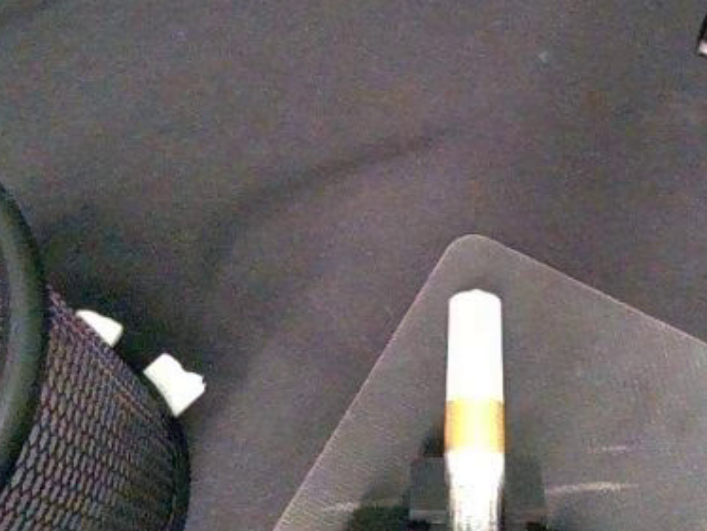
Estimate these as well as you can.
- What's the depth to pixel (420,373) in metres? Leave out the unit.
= 0.202
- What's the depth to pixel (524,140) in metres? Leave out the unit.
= 0.238
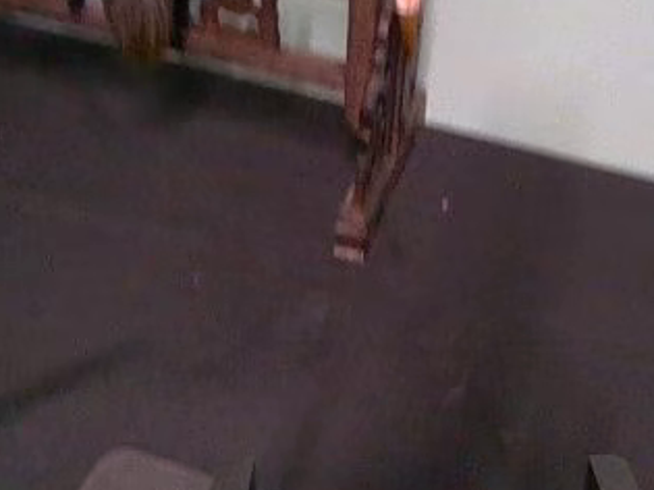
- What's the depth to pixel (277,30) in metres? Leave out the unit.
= 0.343
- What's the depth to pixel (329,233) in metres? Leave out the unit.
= 0.356
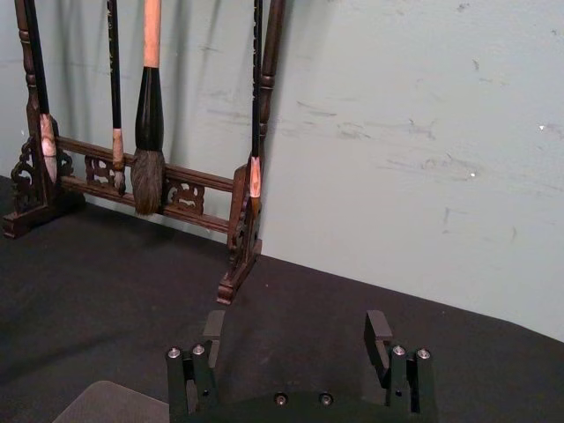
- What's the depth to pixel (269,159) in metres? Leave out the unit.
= 0.372
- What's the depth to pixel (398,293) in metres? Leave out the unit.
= 0.382
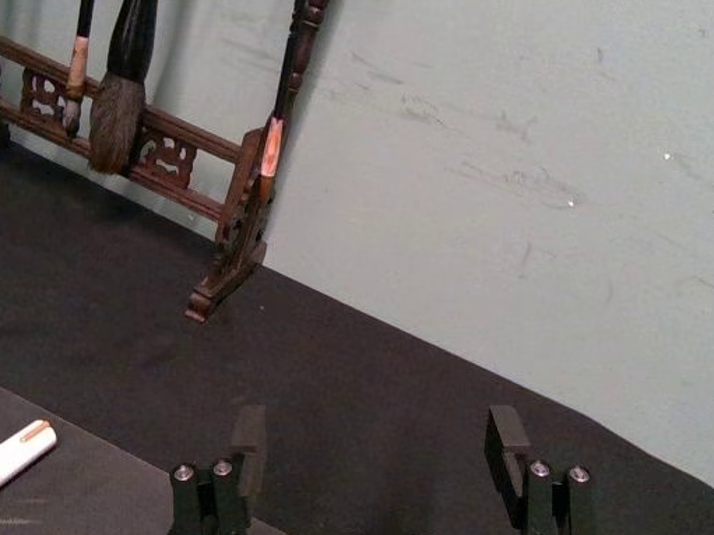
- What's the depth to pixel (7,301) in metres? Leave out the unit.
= 0.322
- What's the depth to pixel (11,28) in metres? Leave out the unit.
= 0.441
